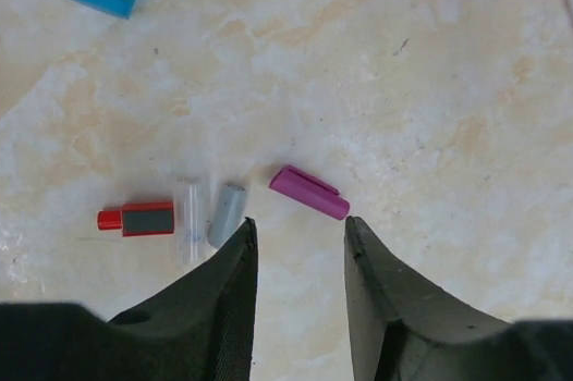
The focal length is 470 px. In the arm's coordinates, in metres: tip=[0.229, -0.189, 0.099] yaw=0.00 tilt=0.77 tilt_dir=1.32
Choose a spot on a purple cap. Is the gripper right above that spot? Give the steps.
Purple cap: at (309, 192)
Going straight down, the gripper lands at: (262, 184)
Error right in the picture ≈ 0.021 m
Error up in the picture ≈ -0.003 m
Picture right, in the arm's axes = (cos(yaw), sin(yaw)) = (cos(0.00), sin(0.00)) = (1.000, 0.000)
Picture up, in the arm's axes = (-sin(yaw), cos(yaw)) = (0.000, 1.000)
Move = error right * picture right + error up * picture up = 0.021 * (1.000, 0.000) + (-0.003) * (0.000, 1.000) = (0.021, -0.003) m
Target = tip + move = (0.229, -0.189) + (0.021, -0.003) = (0.250, -0.192) m
Length of the move = sqrt(0.021^2 + (-0.003)^2) = 0.021 m
Lined up (within 0.02 m)? 0.021 >= 0.02, so no
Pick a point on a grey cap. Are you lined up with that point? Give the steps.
Grey cap: at (226, 214)
Going straight down, the gripper lands at: (262, 184)
Error right in the picture ≈ -0.020 m
Error up in the picture ≈ -0.012 m
Picture right, in the arm's axes = (cos(yaw), sin(yaw)) = (cos(0.00), sin(0.00)) = (1.000, 0.000)
Picture up, in the arm's axes = (-sin(yaw), cos(yaw)) = (0.000, 1.000)
Move = error right * picture right + error up * picture up = -0.020 * (1.000, 0.000) + (-0.012) * (0.000, 1.000) = (-0.020, -0.012) m
Target = tip + move = (0.229, -0.189) + (-0.020, -0.012) = (0.209, -0.201) m
Length of the move = sqrt((-0.020)^2 + (-0.012)^2) = 0.023 m
Lined up (within 0.02 m)? 0.023 >= 0.02, so no
